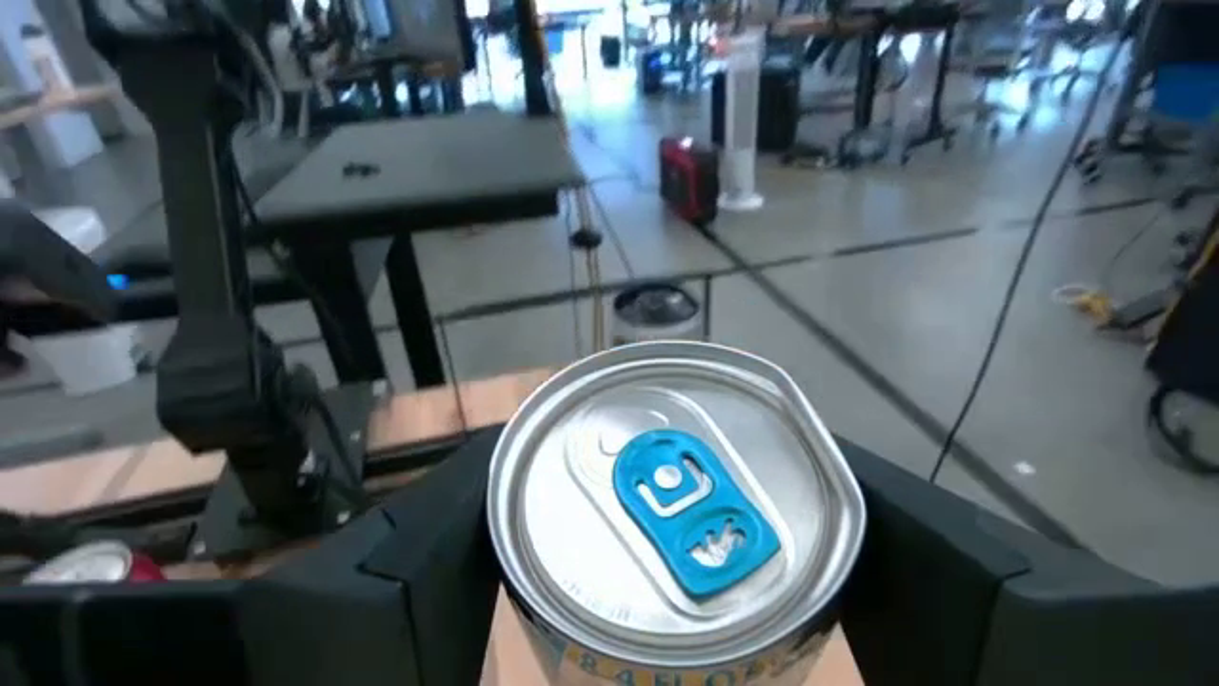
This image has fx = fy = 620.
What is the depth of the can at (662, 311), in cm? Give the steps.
Physical size ~ 5.3 cm
Edges: (614, 314), (702, 310)
Size in the image = sqrt((702 - 614)**2 + (314 - 310)**2) = 88 px
Depth = focal length * physical size / size in the image = 620 * 5.3 / 88 = 37.3 cm
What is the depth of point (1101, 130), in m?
3.844
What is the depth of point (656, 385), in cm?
9.8
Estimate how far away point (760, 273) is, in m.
2.865
